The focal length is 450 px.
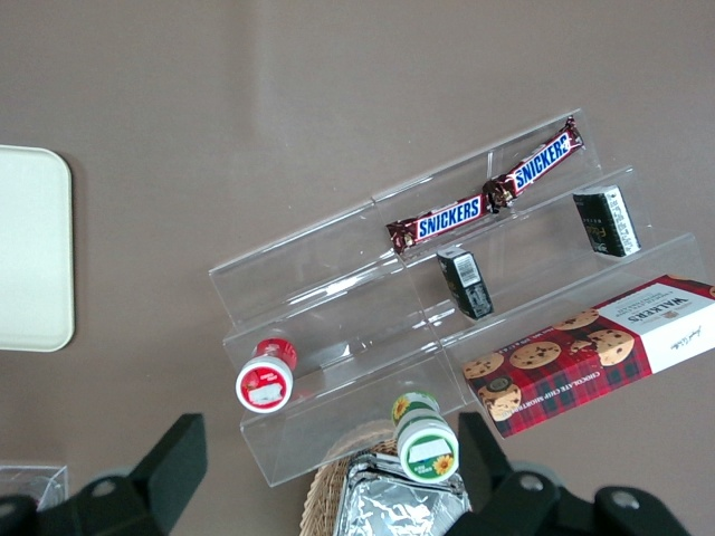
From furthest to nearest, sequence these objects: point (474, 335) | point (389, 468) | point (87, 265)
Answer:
point (87, 265) → point (389, 468) → point (474, 335)

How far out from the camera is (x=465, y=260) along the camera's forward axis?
0.459 metres

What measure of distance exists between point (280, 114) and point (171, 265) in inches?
9.43

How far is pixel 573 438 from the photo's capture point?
0.631 meters

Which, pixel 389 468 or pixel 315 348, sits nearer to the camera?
pixel 389 468

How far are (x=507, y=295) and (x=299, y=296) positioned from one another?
0.918 feet

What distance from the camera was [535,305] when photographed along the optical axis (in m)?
0.463

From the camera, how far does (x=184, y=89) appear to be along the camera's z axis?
0.552 metres

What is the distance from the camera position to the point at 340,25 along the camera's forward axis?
1.802 ft

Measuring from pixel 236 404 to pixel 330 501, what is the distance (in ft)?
0.579

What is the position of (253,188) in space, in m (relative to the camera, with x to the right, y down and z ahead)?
(-0.143, -0.098, 0.568)

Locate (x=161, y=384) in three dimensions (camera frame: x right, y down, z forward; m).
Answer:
(-0.271, 0.160, 0.595)

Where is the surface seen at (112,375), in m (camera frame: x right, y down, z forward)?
(-0.333, 0.147, 0.590)

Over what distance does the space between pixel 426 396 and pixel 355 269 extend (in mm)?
237

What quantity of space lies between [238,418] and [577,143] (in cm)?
55.9

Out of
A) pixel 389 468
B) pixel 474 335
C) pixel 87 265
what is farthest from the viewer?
pixel 87 265

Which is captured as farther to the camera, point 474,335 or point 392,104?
point 392,104

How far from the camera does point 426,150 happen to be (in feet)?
1.886

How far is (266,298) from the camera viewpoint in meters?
0.584

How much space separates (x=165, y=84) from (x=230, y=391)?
0.403m

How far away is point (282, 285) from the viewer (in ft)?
1.911

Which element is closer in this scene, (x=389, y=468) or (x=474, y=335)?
(x=474, y=335)

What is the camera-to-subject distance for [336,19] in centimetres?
54.8
